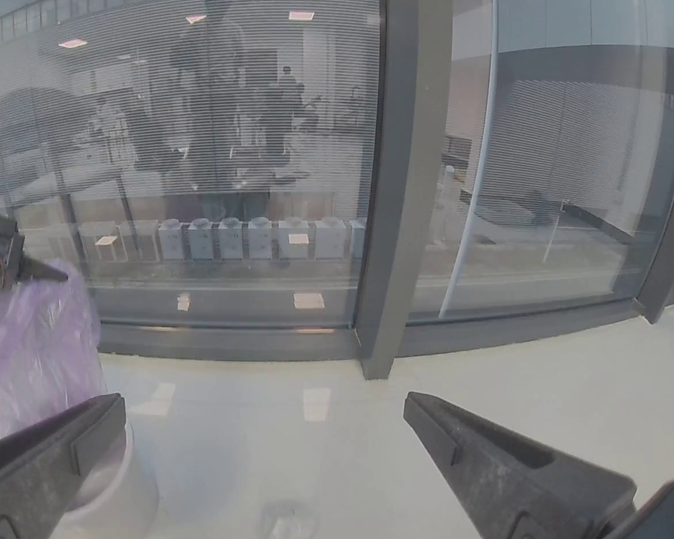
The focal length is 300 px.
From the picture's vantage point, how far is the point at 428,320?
933mm

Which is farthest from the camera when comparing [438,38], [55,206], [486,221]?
[486,221]

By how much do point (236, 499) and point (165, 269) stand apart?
23.72 inches

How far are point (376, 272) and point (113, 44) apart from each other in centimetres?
84.4

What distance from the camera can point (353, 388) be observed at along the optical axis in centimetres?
72.6

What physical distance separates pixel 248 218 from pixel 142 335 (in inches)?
17.25

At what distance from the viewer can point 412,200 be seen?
0.530 metres

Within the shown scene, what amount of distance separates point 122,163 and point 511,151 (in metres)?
1.059

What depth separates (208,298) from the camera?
30.98 inches

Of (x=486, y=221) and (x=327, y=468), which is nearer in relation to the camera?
(x=327, y=468)

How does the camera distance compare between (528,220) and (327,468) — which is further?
(528,220)

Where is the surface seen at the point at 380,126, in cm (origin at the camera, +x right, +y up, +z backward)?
(10.2, 30.1, -60.1)

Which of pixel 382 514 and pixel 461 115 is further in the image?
pixel 461 115

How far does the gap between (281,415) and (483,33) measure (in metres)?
1.044

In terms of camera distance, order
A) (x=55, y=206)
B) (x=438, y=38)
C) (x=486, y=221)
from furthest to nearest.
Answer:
(x=486, y=221), (x=55, y=206), (x=438, y=38)

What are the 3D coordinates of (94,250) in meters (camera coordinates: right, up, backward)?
(-0.689, 0.048, -0.665)

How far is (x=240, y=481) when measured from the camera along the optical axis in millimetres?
488

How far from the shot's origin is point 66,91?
0.462 m

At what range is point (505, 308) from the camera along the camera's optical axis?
38.48 inches

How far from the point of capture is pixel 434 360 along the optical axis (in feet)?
2.730

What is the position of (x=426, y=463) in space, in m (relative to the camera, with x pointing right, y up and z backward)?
(0.206, -0.407, -0.576)

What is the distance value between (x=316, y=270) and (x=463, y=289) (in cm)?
50.2

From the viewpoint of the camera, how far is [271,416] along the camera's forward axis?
62.6 centimetres
